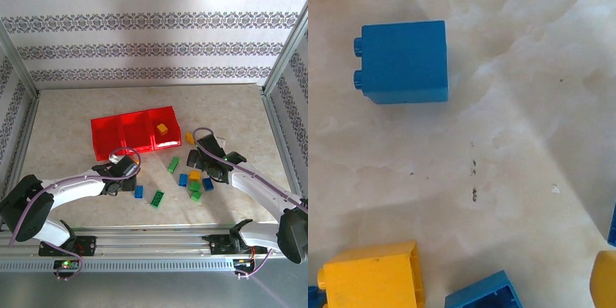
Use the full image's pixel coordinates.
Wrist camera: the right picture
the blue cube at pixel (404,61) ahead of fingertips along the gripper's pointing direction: 9 centimeters
